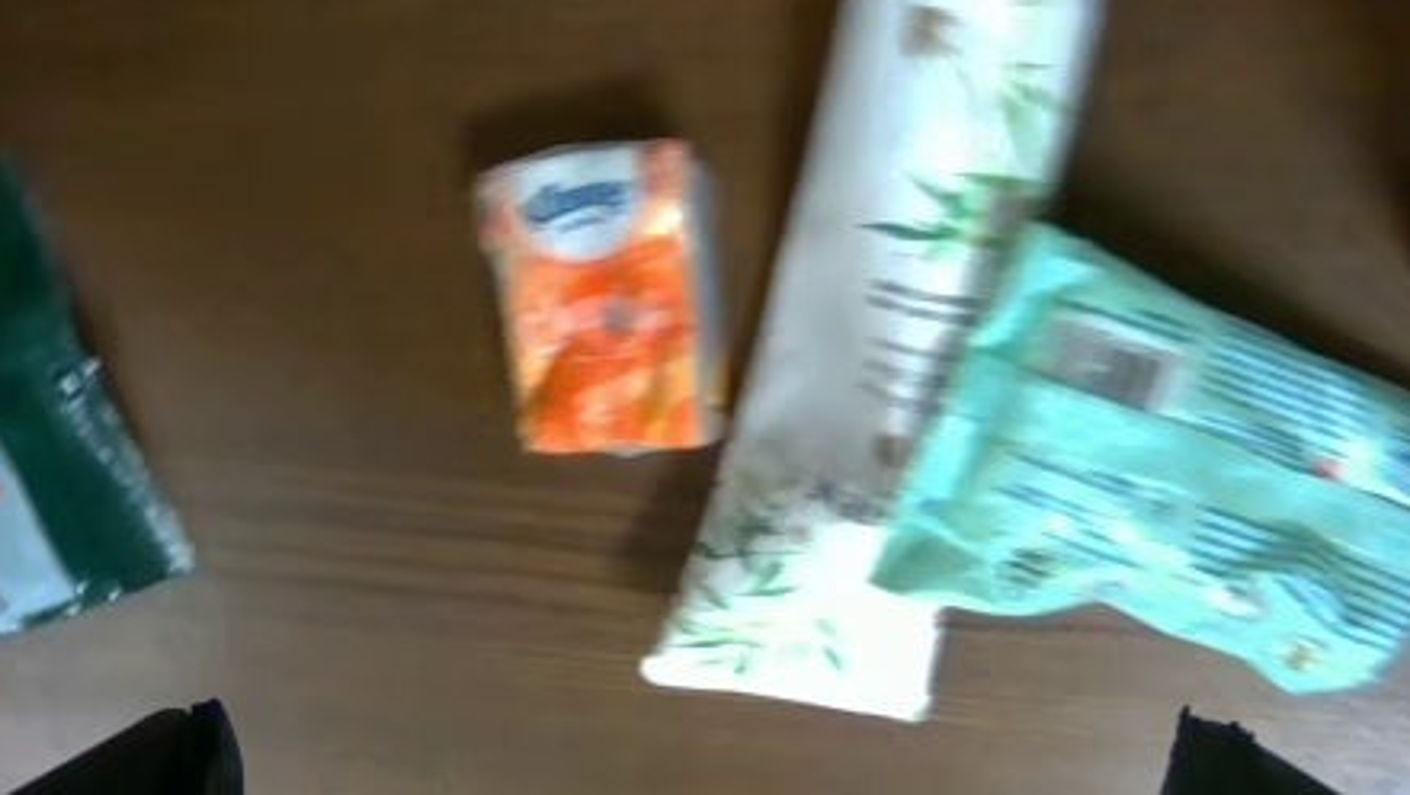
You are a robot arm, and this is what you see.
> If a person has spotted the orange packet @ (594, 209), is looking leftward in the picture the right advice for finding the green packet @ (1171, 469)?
no
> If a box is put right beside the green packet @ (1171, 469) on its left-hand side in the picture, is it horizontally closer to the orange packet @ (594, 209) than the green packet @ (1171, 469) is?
yes
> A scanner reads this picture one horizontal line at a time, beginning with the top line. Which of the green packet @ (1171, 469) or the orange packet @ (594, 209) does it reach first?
the orange packet
